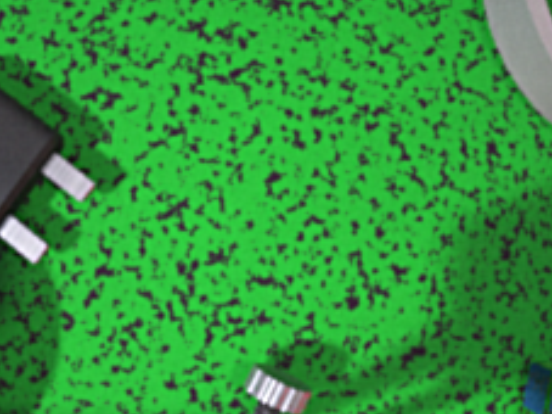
Input: Say the depth of the bolt at <266, 412>. I need it in centimetres. No need to be exact.
Output: about 14 centimeters
Input: I want to know how far pixel <390, 366> is from the bolt at <266, 412>. I need it in centimetres. No need to be exact.
Output: about 4 centimeters
Input: What's the straight distance from pixel <327, 351> over to pixel <465, 1>, in centimetres? No need to be exact.
Output: about 13 centimeters
Input: Is pixel <390, 366> nearer than 7 centimeters to the camera or not? Reply YES or NO.
Output: NO
Input: Tell me how far into the scene pixel <327, 351> sits, measured from the camera. I need it in centimetres. No need to be exact.
Output: about 16 centimeters
Input: distance pixel <370, 354> and pixel <254, 278>
I need it in centimetres. No need to be exact.
Output: about 4 centimeters
